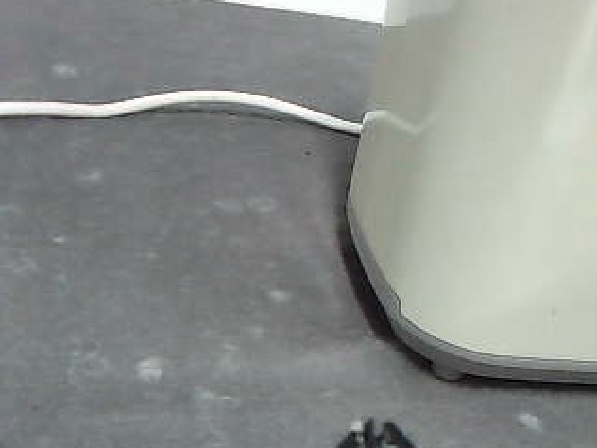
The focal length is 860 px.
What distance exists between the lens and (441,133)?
0.301 meters

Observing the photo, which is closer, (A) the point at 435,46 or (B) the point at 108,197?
(A) the point at 435,46

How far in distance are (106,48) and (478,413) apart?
1.283ft

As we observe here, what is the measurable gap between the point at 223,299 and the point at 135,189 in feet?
0.329

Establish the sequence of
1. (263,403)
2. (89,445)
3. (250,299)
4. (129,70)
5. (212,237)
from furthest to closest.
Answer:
1. (129,70)
2. (212,237)
3. (250,299)
4. (263,403)
5. (89,445)

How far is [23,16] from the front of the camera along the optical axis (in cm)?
63.2

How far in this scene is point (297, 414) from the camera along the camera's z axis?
31.2 centimetres

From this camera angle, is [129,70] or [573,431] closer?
[573,431]

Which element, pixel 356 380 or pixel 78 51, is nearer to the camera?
pixel 356 380

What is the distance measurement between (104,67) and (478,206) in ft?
1.146

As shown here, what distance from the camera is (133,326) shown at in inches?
13.55

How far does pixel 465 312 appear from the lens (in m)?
0.314

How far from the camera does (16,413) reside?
11.62 inches

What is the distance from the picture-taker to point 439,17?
300 mm

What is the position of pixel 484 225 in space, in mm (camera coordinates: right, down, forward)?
(65, 1, 298)

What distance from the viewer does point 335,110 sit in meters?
0.574

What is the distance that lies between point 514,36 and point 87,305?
19.6cm

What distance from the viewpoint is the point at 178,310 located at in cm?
35.7

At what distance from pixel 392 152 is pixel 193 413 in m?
0.128

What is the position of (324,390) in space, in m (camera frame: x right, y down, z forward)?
(0.010, 0.064, 0.326)

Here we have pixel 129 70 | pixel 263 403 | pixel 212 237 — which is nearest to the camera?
pixel 263 403

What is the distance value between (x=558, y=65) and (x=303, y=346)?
152 millimetres

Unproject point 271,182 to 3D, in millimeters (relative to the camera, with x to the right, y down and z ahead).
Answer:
(-15, -22, 472)
